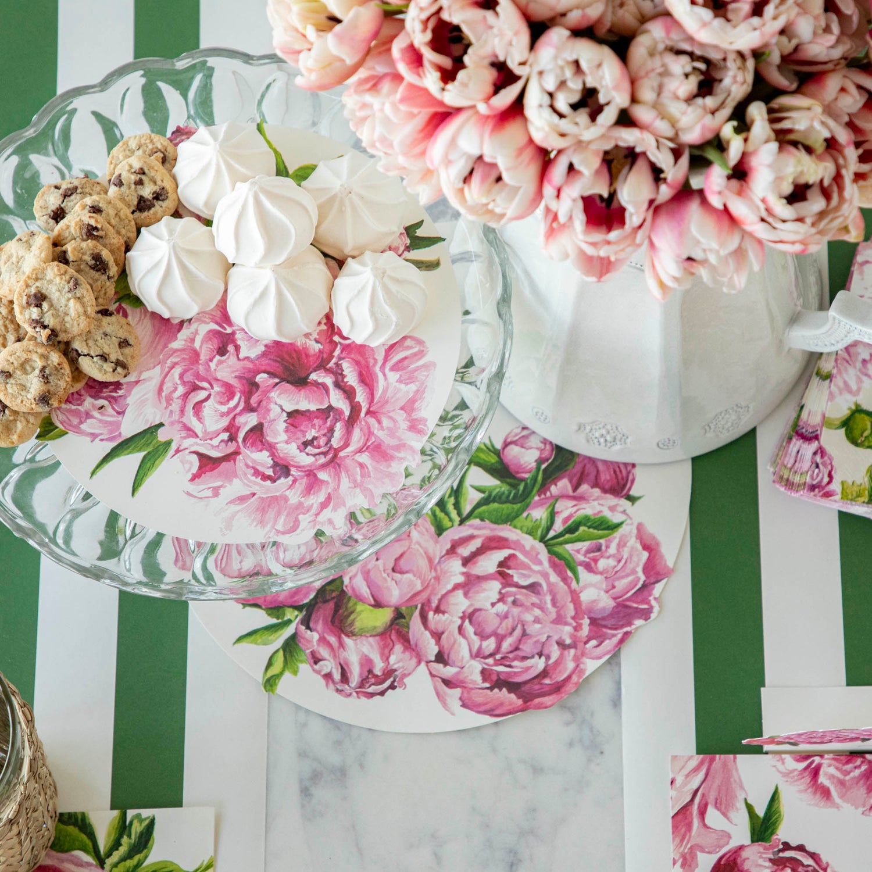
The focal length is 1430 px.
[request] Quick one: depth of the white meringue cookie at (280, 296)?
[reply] 736 millimeters
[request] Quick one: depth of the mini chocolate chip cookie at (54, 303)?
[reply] 724 millimeters
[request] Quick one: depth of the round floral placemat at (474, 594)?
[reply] 857 millimeters
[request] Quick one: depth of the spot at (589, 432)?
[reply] 830 millimeters
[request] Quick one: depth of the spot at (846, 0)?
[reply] 562 millimeters
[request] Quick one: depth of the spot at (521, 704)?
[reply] 847 millimeters
